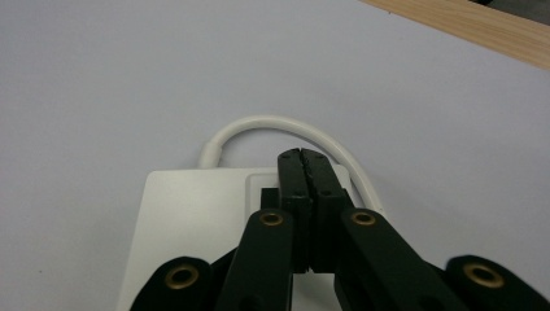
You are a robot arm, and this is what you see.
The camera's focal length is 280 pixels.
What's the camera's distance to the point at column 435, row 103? 6.7 inches
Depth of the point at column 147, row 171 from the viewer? 5.7 inches
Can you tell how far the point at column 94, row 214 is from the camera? 5.3 inches
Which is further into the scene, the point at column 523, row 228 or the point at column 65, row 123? The point at column 65, row 123
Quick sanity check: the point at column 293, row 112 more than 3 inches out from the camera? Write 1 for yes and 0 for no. 1
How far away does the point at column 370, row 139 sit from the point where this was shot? 6.2 inches
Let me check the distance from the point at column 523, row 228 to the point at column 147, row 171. 7.2 inches
